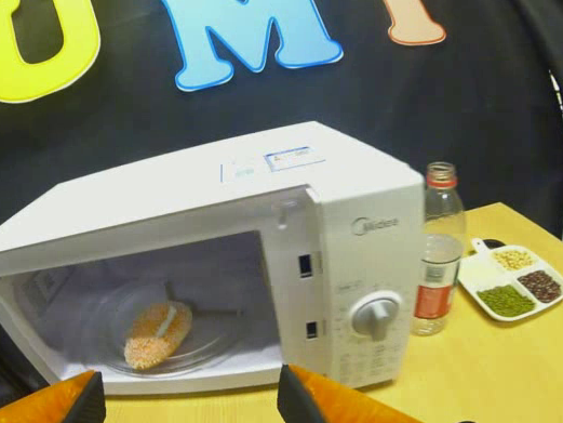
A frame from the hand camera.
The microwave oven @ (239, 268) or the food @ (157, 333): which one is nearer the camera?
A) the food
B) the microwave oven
A) the food

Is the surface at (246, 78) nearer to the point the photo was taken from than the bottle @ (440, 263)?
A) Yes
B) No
B) No

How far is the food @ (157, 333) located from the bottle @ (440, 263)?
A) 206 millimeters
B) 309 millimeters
B) 309 millimeters

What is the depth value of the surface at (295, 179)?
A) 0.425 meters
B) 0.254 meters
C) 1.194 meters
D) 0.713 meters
B) 0.254 meters

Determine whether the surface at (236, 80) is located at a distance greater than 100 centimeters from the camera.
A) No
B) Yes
A) No

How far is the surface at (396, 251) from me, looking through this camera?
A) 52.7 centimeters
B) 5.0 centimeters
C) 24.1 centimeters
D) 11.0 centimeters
C) 24.1 centimeters

